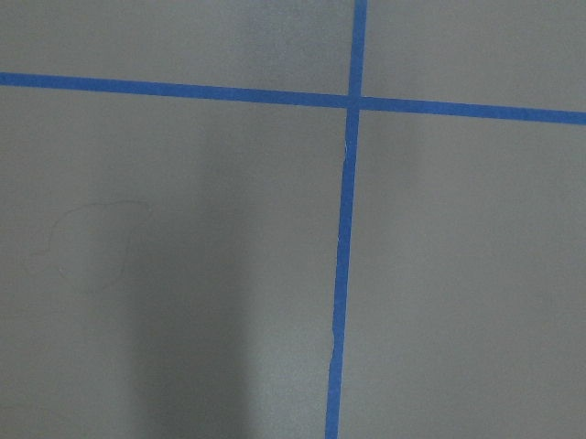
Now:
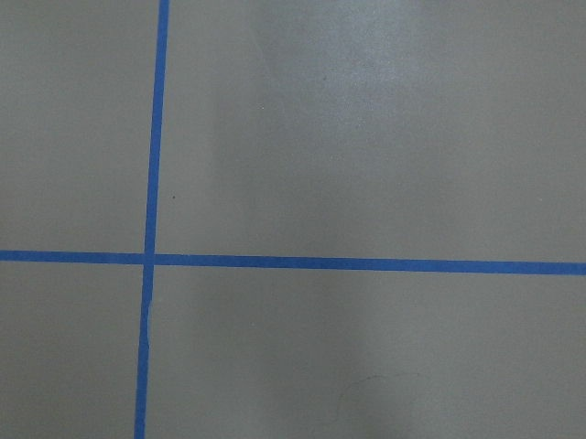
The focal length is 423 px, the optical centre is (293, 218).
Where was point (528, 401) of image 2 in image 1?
[250, 233]
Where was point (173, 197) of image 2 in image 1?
out of view
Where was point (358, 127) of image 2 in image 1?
out of view
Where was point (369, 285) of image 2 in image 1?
[94, 109]
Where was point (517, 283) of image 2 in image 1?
[249, 113]
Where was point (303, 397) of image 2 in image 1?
[16, 226]
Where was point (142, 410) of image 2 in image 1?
out of view
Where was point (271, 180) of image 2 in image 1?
out of view
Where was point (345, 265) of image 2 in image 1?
[70, 86]
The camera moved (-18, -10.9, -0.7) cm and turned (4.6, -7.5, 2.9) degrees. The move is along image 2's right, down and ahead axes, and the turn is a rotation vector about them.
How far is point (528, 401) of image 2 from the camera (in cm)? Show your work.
Same point in image 1: (250, 233)
Lens distortion: small
Corrected for the turn = (250, 233) rotated by (-4.6, 7.5, -2.9) degrees = (307, 268)
Disparity in x = 307 - 528 = -221 px
Pixels from centre = 307 - 293 = 14 px
Depth = (focal length * move right - pixels from centre * move ahead) / disparity = (423 * (-18) - 14 * (-0.7)) / (-221) = (-7614 - (-9.8)) / (-221) = -7604.2 / (-221) = 34.4 cm
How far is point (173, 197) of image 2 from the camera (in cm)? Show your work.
Same point in image 1: out of view, so can't triangulate
Depth ~ 38.8 cm
